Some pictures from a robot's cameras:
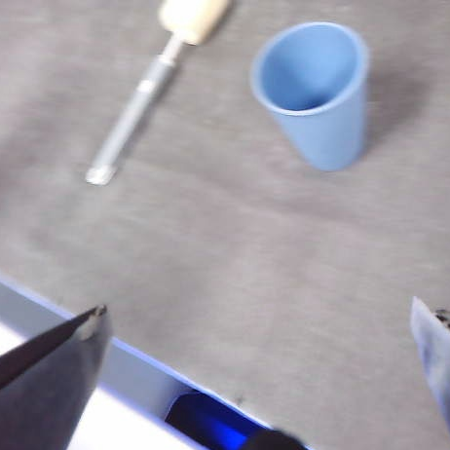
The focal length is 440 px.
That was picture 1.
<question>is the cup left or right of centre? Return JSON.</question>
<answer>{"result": "right"}</answer>
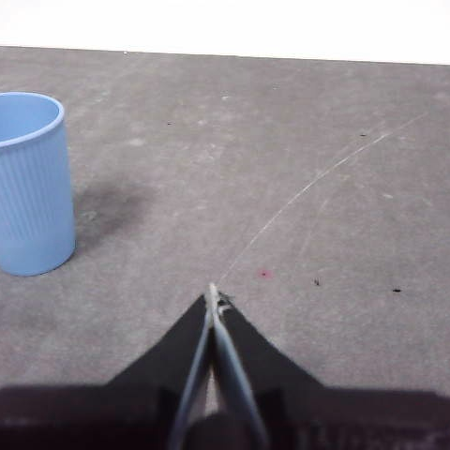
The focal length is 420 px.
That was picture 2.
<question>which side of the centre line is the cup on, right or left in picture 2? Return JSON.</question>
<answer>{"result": "left"}</answer>
